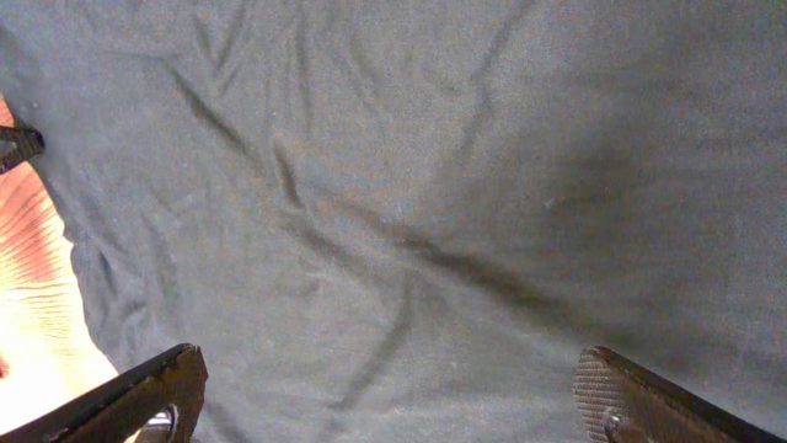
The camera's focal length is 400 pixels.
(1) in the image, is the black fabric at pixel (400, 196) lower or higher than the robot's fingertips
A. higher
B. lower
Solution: A.
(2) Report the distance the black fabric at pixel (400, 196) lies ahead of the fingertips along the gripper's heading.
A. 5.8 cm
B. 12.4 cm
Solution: B.
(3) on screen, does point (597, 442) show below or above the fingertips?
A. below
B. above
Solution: A.
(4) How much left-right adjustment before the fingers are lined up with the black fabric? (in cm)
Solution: 0.5 cm to the right.
